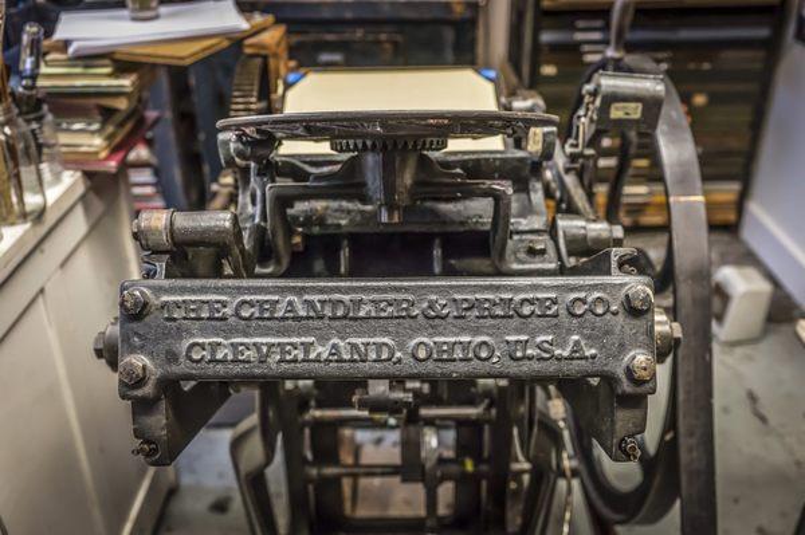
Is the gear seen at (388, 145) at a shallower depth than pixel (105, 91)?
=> Yes.
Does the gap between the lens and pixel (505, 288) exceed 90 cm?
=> Yes.
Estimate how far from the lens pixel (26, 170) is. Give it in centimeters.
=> 184.9 cm.
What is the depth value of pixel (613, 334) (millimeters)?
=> 1342 mm.
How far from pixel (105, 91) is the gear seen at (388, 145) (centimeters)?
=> 80.6 cm.
